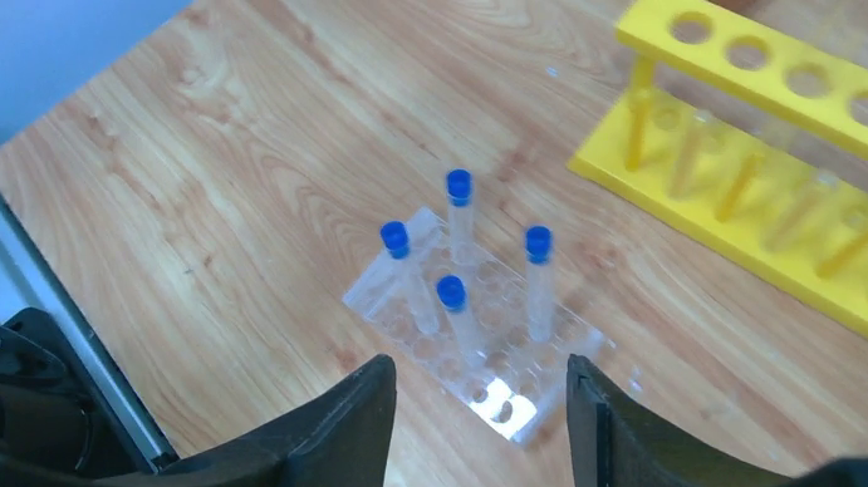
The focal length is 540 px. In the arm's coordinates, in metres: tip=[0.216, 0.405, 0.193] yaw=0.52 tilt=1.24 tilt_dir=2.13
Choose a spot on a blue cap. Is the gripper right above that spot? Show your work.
Blue cap: pixel (395, 232)
Spot straight below the gripper: (528, 440)
Error right in the picture ≈ -0.057 m
Error up in the picture ≈ 0.089 m
Picture right, in the arm's axes = (cos(yaw), sin(yaw)) = (cos(0.52), sin(0.52)) = (0.868, 0.497)
Picture up, in the arm's axes = (-sin(yaw), cos(yaw)) = (-0.497, 0.868)
Move = error right × picture right + error up × picture up = -0.057 × (0.868, 0.497) + 0.089 × (-0.497, 0.868) = (-0.094, 0.049) m
Goal = tip + move = (0.216, 0.405) + (-0.094, 0.049) = (0.122, 0.454) m
Length of the move = √((-0.094)² + 0.049²) = 0.106 m
Lined up (within 0.02 m)? 0.106 ≥ 0.02, so no
